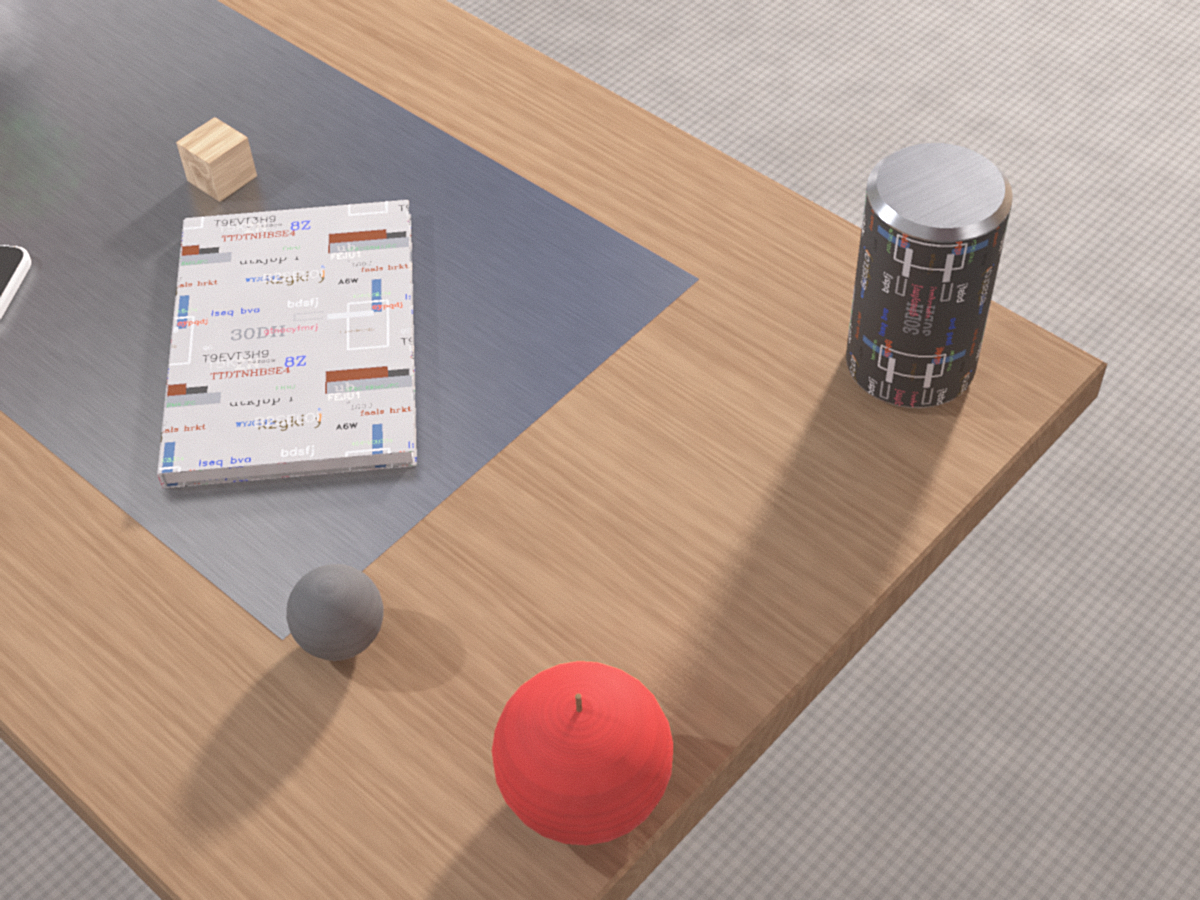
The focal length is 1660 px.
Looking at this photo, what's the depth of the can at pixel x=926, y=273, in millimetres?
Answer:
~754 millimetres.
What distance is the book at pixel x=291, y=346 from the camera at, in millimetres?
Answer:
~854 millimetres.
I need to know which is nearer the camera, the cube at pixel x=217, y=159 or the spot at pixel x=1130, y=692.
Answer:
The cube at pixel x=217, y=159.
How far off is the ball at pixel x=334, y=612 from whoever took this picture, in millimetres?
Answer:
~715 millimetres.
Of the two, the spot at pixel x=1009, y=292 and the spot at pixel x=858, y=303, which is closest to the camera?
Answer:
The spot at pixel x=858, y=303.
